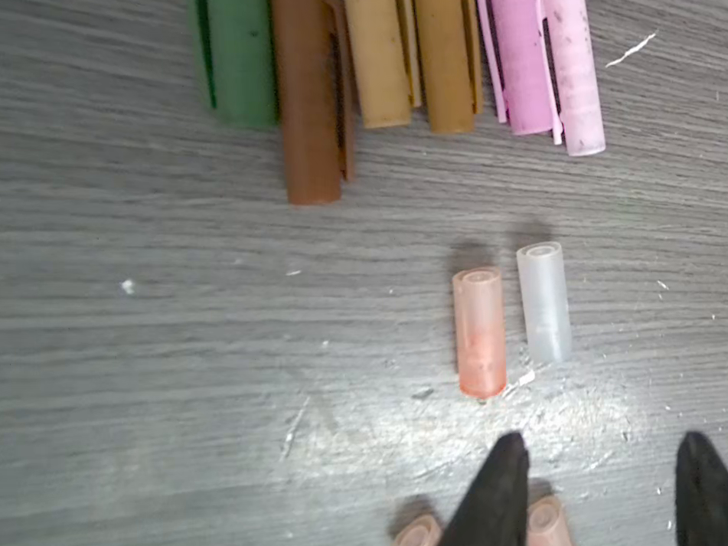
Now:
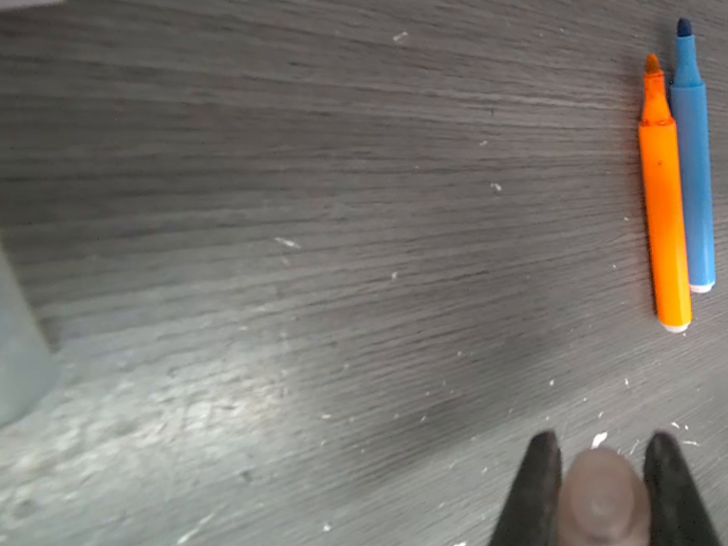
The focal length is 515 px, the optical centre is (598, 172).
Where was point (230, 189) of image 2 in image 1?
[641, 249]
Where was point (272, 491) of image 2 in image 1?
[635, 450]
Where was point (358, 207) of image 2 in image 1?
[699, 267]
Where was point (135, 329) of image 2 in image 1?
[593, 325]
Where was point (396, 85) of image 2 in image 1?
[727, 188]
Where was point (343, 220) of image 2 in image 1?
[690, 274]
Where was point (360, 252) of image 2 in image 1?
[697, 297]
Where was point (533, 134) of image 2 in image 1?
out of view
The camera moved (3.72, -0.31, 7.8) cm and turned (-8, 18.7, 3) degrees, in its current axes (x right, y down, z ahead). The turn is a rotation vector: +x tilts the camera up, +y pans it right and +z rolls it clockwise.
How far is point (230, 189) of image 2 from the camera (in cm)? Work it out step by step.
In image 1: (641, 249)
Lens distortion: small
Corrected for the turn = (641, 249) rotated by (8, -18.7, -3) degrees = (473, 179)
Disparity in x = 473 − 230 = 243 px
Pixels from centre = 473 − 598 = -125 px
Depth = (focal length × move right − pixels from centre × move ahead) / disparity = (515 × 3.72 − (-125) × 7.8) / 243 = (1915.8 − (-975)) / 243 = 2890.8 / 243 = 11.9 cm
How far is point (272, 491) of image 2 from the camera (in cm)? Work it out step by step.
In image 1: (635, 450)
Lens distortion: small, but non-square pixels can throw off triangulation
Depth by eye ≈ 13.7 cm
